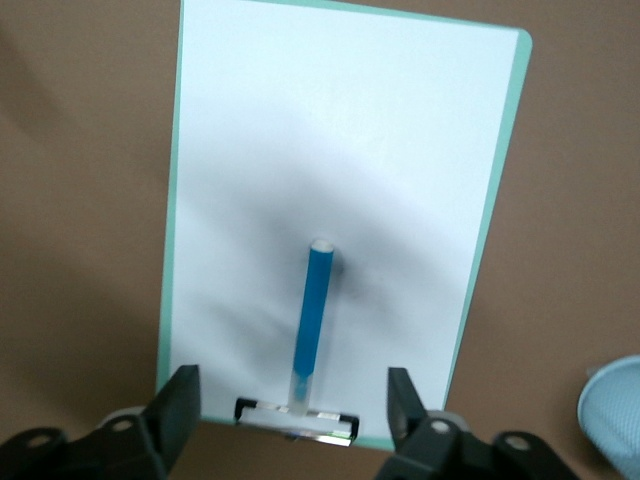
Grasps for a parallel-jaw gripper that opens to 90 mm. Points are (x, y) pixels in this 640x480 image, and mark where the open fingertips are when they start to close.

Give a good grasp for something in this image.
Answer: [[284, 320], [335, 329]]

